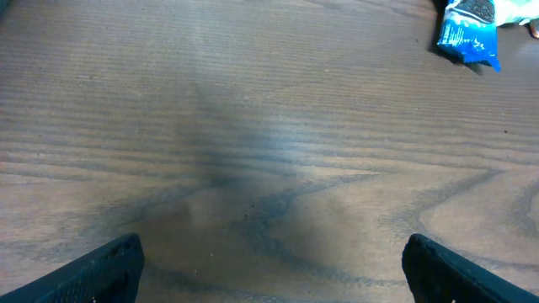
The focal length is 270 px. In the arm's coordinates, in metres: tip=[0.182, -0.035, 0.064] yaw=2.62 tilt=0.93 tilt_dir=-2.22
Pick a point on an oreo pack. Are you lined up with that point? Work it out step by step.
Oreo pack: pixel (468, 34)
Where the gripper would land if lowered vertically: (246, 265)
Gap right in the image ≈ 0.203 m
Gap up in the image ≈ 0.208 m
Image right, in the arm's axes = (cos(yaw), sin(yaw)) = (cos(2.62), sin(2.62)) = (-0.867, 0.498)
Image up, in the arm's axes = (-sin(yaw), cos(yaw)) = (-0.498, -0.867)
Move = gap right × image right + gap up × image up = 0.203 × (-0.867, 0.498) + 0.208 × (-0.498, -0.867) = (-0.280, -0.079) m
New position = tip + move = (0.182, -0.035) + (-0.280, -0.079) = (-0.098, -0.114) m
Length of the move = √((-0.280)² + (-0.079)²) = 0.291 m
Lined up (within 0.02 m)? 0.291 ≥ 0.02, so no
